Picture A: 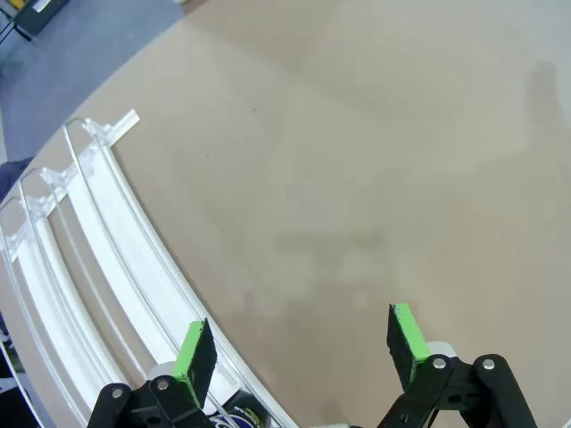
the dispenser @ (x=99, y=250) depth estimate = 10.5 inches
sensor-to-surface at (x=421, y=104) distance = 9.7 inches
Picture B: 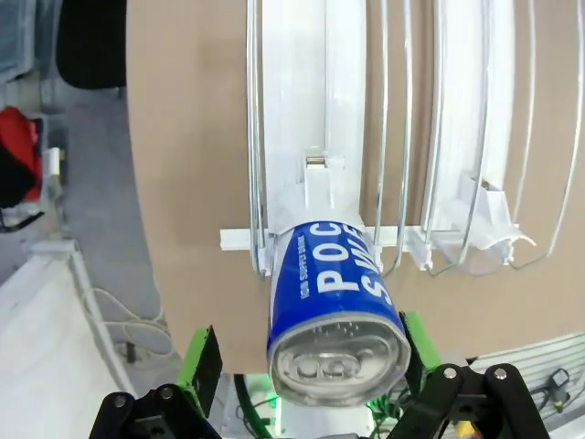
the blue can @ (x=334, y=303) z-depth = 4.2 inches
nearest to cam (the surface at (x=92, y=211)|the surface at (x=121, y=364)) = the surface at (x=92, y=211)
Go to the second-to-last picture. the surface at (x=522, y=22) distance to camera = 9.5 inches
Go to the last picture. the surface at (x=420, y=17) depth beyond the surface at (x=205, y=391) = 2.5 inches
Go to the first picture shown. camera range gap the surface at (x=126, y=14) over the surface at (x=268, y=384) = 40.0 inches
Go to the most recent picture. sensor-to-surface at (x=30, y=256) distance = 49.6 inches
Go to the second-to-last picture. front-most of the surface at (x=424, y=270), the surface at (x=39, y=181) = the surface at (x=424, y=270)
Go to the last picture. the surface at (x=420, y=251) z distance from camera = 9.1 inches
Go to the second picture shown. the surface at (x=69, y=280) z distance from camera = 49.9 inches
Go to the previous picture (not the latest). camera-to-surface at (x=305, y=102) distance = 10.3 inches
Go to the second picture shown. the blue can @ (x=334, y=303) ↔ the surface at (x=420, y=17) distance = 7.6 inches
